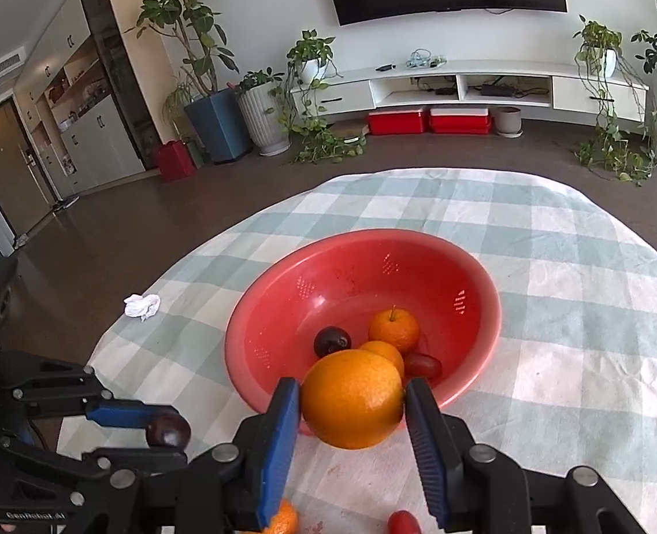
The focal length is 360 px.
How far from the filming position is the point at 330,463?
0.21m

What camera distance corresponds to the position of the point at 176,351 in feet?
1.11

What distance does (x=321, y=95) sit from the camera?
193.1 centimetres

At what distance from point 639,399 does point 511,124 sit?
1911 mm

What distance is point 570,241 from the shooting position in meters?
0.32

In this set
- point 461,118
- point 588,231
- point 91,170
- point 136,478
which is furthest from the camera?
point 91,170

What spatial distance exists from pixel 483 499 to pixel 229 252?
0.44 metres

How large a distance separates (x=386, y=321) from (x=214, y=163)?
108.38 inches

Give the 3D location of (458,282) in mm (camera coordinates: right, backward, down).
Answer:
(99, -258, 11)

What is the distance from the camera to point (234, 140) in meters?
2.44

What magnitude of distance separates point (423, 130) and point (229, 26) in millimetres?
1624

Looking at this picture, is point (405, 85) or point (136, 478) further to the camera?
point (405, 85)

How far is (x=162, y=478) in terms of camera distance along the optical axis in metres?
0.07

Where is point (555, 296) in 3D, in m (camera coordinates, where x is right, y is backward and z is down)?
(0.200, -0.267, 0.023)

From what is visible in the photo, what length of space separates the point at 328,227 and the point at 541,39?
196.7cm

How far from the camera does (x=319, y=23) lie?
1905 mm

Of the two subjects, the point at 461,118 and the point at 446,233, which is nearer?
the point at 446,233

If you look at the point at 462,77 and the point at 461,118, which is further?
the point at 461,118

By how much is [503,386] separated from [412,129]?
2.03 metres

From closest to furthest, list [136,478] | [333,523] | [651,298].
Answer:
[136,478] → [333,523] → [651,298]

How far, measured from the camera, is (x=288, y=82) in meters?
2.08

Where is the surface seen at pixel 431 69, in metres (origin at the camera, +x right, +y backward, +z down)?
(0.538, -1.657, -1.087)

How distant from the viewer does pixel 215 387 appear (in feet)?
0.95
